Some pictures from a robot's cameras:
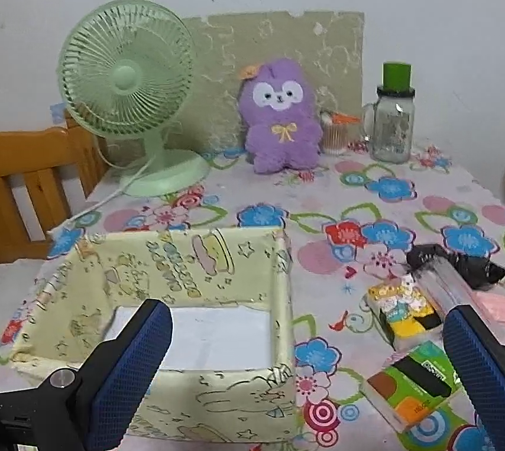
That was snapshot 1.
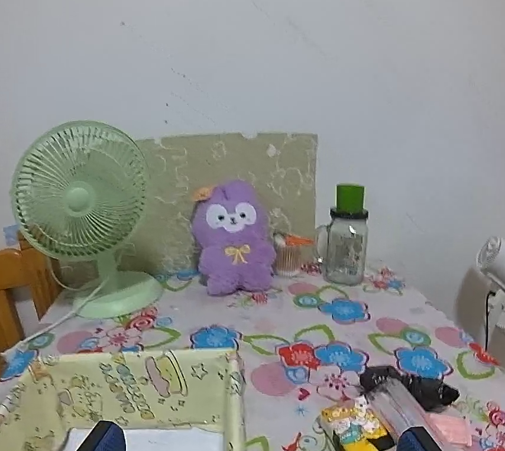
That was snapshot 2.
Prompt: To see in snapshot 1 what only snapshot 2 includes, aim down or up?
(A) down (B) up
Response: B

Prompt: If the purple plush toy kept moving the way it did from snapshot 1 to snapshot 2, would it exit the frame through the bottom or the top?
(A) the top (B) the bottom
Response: B

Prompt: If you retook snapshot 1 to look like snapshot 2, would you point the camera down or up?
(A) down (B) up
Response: B

